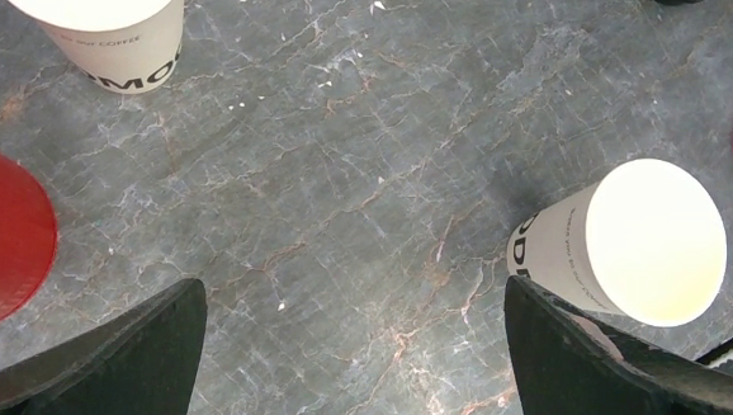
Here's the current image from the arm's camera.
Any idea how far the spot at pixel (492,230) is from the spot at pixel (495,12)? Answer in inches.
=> 6.6 inches
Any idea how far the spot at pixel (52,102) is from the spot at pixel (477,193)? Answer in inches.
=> 11.0 inches
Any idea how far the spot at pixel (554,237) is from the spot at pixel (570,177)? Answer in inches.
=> 4.5 inches
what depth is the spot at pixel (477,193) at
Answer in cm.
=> 38.9 centimetres
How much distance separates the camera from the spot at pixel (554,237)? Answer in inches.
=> 12.4 inches
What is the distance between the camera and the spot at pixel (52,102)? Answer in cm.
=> 32.9 centimetres
